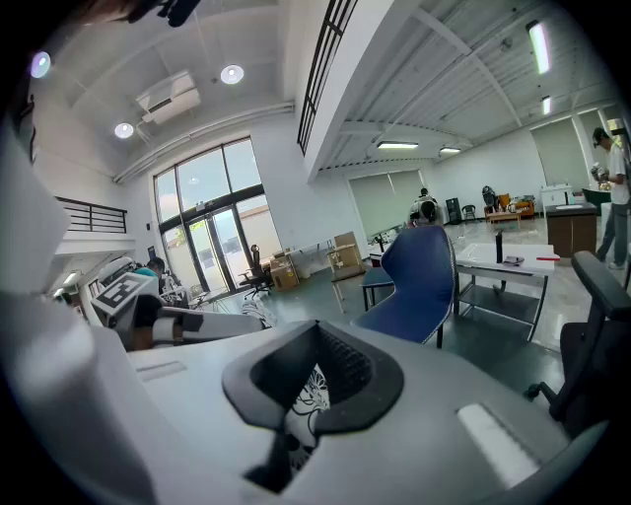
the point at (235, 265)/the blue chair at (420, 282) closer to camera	blue chair at (420, 282)
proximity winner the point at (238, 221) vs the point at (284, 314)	point at (284, 314)
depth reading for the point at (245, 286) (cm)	377
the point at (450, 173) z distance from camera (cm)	378
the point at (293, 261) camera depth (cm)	347
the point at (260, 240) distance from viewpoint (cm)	384
